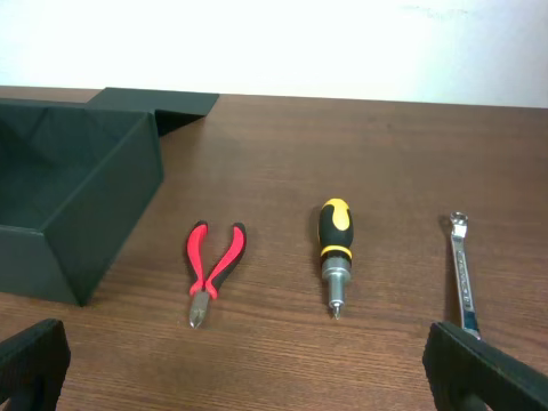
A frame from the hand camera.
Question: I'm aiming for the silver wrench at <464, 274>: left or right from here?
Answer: For the silver wrench at <464, 274>, it's right.

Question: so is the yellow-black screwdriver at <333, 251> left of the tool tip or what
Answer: no

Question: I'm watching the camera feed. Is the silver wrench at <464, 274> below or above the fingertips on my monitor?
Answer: The silver wrench at <464, 274> appears above the fingertips in the photo.

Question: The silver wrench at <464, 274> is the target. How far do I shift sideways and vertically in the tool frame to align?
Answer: To line the gripper up with the silver wrench at <464, 274> in its own frame, it should move 17.9 cm to the right and 10.8 cm down.

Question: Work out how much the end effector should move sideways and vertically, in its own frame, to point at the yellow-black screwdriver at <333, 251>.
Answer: Shift 7.0 cm to the right and 8.8 cm down.

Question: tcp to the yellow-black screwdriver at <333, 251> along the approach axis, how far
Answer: 18.5 cm along the approach axis.

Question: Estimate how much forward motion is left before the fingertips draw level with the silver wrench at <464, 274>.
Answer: Around 18.2 cm to go.

